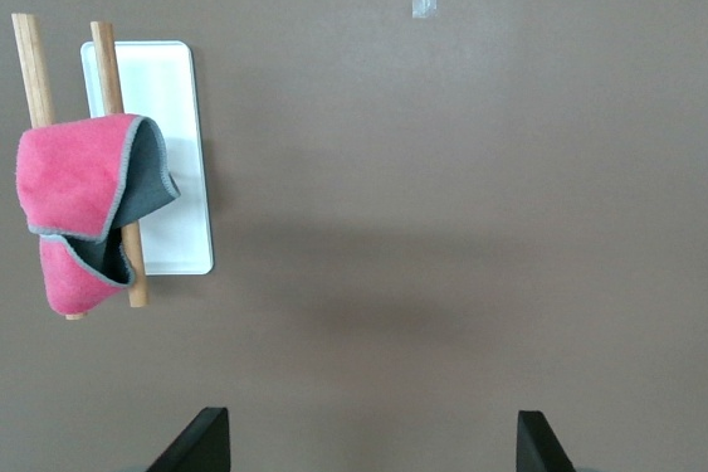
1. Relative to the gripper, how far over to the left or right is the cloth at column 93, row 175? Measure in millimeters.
left 237mm
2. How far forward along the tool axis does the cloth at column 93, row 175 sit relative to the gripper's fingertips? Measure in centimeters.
22.5cm
